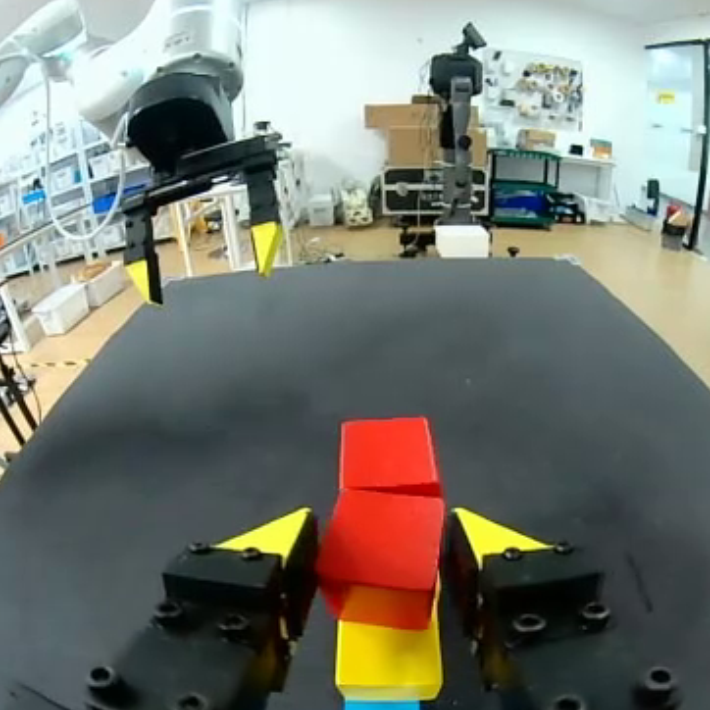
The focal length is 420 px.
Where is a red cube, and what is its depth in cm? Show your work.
Position in the image: (387, 456)
Endpoints: (340, 457), (434, 457)
Apparent size = 434 - 340 = 94 px
Actual size ≈ 2.9 cm
Distance from the camera = focal length * actual size / apparent size = 420 * 2.9 / 94 = 13.0 cm
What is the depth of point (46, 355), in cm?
194.2
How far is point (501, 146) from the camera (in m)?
3.789
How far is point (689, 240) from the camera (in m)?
3.336
